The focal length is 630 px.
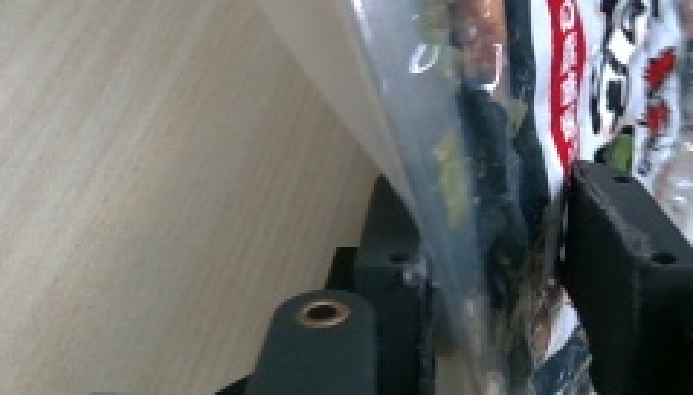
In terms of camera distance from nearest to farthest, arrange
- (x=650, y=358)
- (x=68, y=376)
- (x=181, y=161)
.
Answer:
(x=650, y=358) < (x=68, y=376) < (x=181, y=161)

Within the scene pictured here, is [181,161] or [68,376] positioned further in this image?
[181,161]

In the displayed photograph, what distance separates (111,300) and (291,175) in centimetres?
5.0

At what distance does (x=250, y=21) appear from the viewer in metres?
0.178

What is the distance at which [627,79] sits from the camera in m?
0.140

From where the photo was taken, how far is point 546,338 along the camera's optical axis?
111mm

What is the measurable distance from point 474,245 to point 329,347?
0.104 feet

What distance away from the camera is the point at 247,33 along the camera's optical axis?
17.6 cm

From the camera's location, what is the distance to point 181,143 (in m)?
0.153

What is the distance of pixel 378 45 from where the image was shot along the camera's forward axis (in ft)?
0.247

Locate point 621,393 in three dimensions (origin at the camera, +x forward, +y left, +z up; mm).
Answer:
(76, -35, -25)

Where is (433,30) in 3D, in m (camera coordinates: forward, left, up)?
(0.078, -0.011, 0.021)

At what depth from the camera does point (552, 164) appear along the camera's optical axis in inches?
3.91

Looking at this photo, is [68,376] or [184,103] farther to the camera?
[184,103]

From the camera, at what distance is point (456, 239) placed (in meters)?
0.086

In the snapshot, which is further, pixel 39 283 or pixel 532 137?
pixel 39 283

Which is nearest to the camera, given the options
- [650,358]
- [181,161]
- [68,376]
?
[650,358]

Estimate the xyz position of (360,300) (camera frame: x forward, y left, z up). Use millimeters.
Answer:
(73, -2, -12)

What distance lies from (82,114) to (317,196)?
0.055 m

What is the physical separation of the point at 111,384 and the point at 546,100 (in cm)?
9.4

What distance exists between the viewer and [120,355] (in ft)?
0.419

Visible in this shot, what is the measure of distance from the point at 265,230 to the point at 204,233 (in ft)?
0.044

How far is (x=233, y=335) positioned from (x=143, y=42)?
0.076 meters
